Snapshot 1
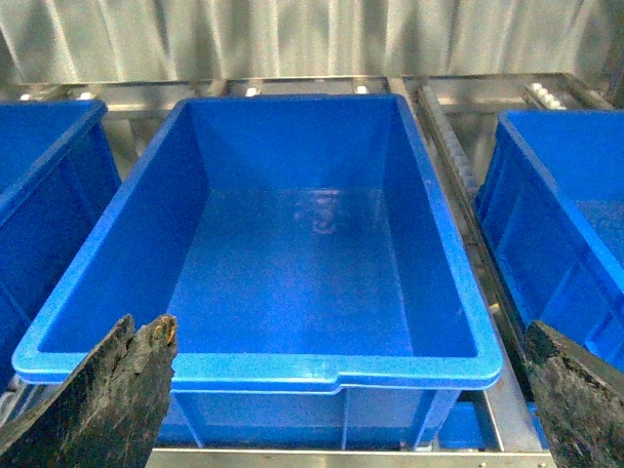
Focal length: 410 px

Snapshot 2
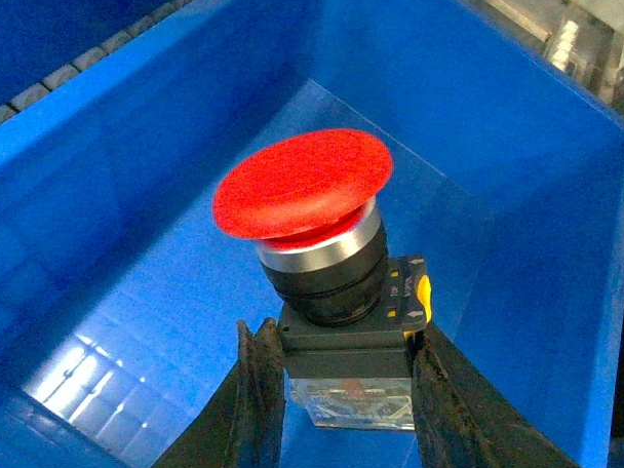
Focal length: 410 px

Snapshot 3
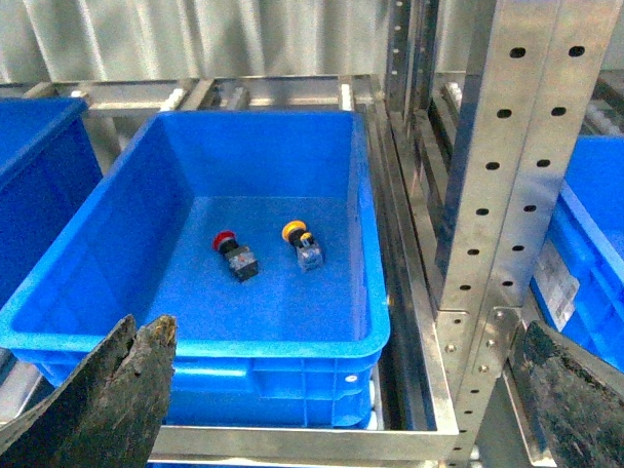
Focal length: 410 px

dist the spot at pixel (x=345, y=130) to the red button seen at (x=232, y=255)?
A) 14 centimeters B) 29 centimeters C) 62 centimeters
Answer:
B
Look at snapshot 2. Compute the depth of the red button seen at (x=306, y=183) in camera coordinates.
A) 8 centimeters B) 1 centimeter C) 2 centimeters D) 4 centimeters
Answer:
A
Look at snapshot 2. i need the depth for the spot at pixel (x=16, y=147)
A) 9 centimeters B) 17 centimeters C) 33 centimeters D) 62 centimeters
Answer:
B
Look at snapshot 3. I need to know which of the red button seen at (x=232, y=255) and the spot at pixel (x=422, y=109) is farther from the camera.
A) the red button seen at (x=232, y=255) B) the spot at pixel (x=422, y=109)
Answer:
B
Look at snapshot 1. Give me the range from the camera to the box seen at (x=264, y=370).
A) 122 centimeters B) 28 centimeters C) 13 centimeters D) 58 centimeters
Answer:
B
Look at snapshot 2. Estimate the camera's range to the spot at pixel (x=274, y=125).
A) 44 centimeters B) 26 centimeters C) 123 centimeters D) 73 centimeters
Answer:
A
